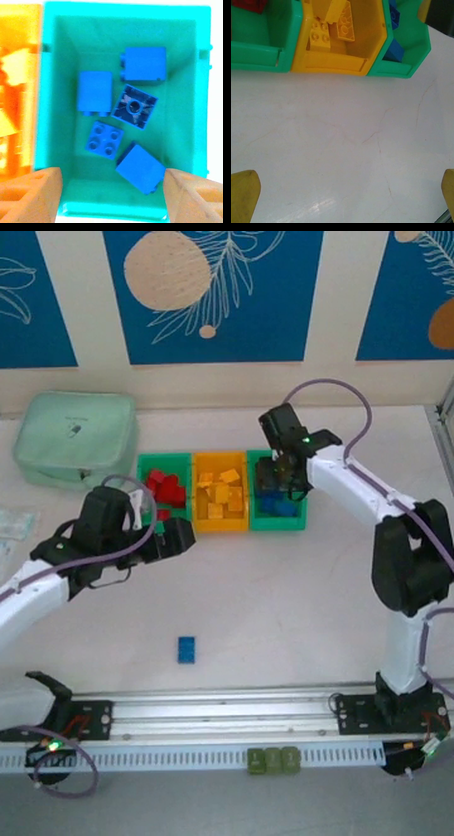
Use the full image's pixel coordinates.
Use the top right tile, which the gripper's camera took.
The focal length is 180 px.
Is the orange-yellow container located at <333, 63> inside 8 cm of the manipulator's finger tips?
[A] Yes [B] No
[B] No
